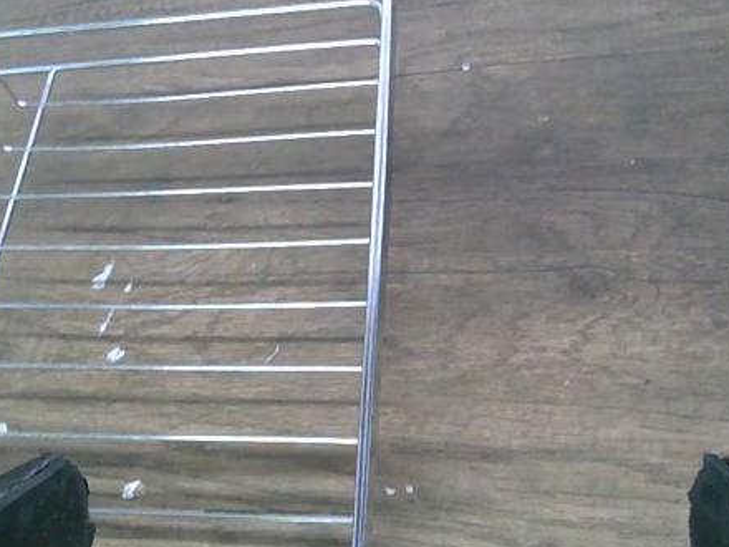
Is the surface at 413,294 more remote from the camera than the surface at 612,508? Yes
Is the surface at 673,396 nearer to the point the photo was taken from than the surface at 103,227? Yes
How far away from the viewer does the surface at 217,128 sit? Roughly 0.368 meters
